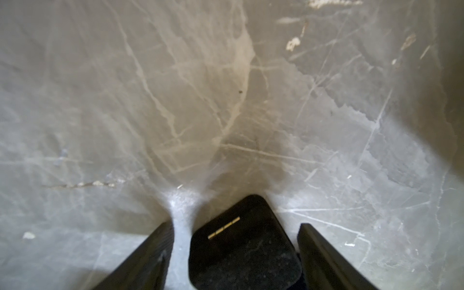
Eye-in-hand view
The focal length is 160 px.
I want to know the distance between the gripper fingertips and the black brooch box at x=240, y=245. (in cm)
It measures 0.9 centimetres.
